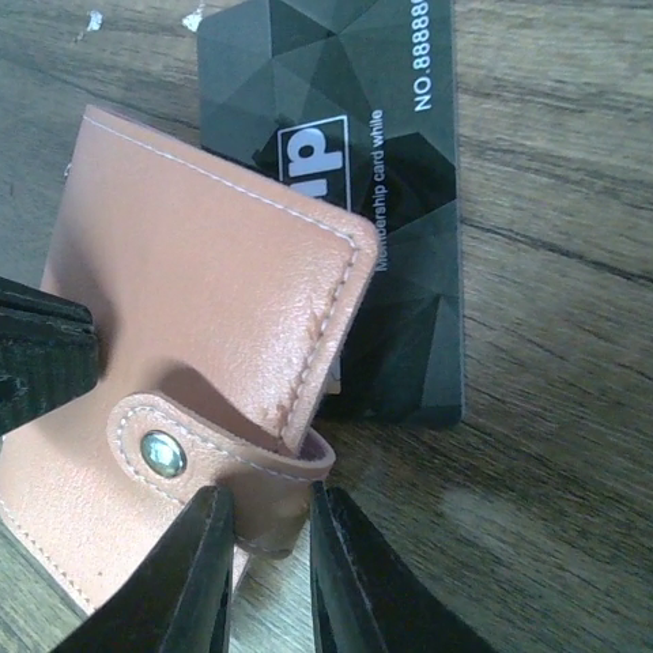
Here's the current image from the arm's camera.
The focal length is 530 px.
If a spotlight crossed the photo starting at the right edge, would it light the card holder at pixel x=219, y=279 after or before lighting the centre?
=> After
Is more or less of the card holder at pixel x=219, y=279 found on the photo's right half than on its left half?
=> Less
